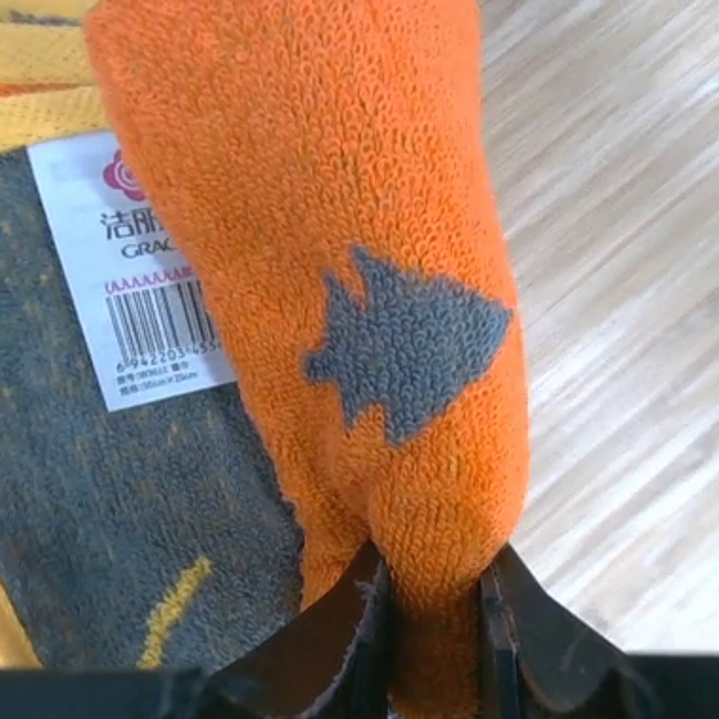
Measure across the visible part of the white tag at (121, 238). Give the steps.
Real size ~ 4.7 cm
Edge pixels: (89, 135), (172, 397)
Size in the image = sqrt((172 - 89)**2 + (397 - 135)**2) = 275 px
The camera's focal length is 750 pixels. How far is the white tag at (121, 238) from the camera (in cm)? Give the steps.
Distance from the camera = focal length * real size / size in the image = 750 * 4.7 / 275 = 12.8 cm
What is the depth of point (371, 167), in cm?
10.6
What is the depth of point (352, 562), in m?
0.12
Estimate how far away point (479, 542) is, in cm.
11.5
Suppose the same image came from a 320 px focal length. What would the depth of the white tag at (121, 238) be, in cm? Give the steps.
Distance from the camera = focal length * real size / size in the image = 320 * 4.7 / 275 = 5.5 cm
